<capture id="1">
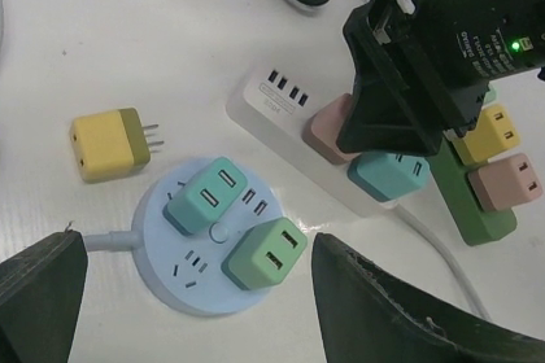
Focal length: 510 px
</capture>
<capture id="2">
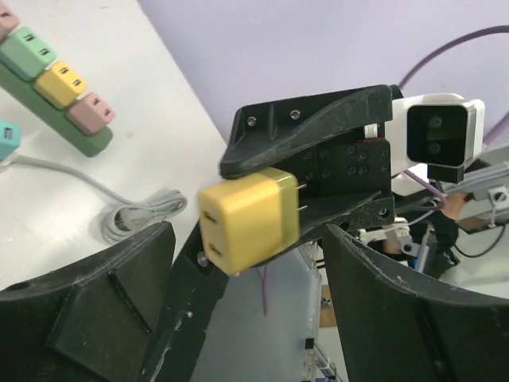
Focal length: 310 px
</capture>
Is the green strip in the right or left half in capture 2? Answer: Left
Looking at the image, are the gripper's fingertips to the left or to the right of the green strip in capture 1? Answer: Left
